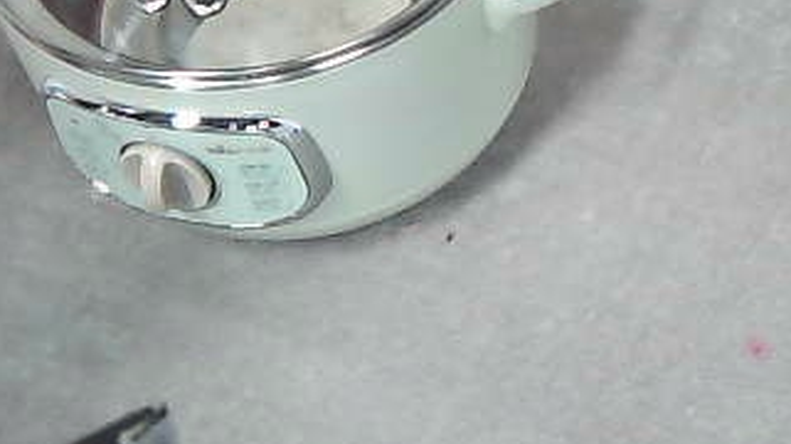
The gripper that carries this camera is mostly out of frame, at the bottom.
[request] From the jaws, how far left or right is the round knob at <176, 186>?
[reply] From here, 6 inches left.
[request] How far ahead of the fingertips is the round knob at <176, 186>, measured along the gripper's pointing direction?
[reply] Approx. 13 inches.
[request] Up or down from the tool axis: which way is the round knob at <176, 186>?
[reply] Move the gripper down.
